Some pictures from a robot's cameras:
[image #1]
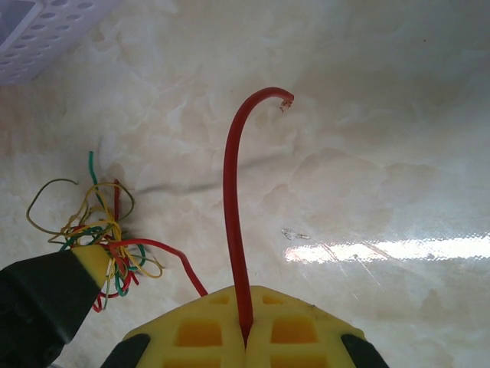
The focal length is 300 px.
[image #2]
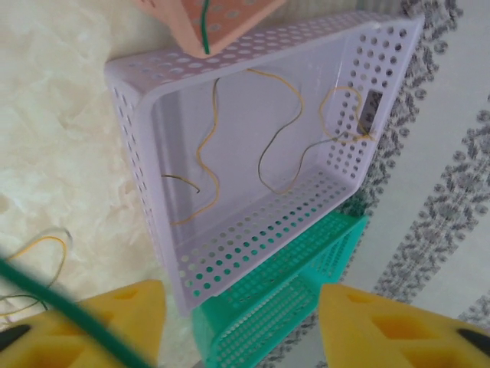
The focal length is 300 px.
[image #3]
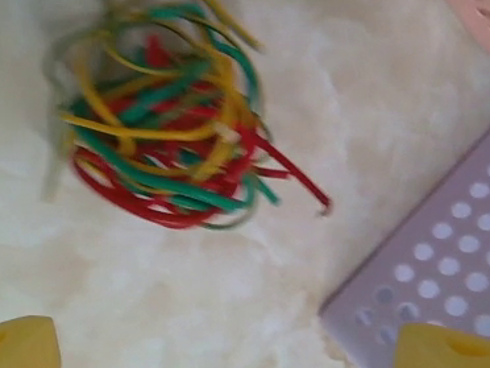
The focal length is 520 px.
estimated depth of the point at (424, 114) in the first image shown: 0.121 m
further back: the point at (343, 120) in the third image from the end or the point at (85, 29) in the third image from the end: the point at (85, 29) in the third image from the end
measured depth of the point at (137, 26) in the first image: 0.186 m
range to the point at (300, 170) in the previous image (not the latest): 0.486 m
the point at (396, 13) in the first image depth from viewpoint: 0.116 m
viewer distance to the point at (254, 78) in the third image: 0.159 m
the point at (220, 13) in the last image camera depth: 0.177 m
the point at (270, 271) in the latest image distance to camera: 0.241 m
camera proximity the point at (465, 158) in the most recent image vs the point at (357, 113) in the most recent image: the point at (357, 113) in the most recent image
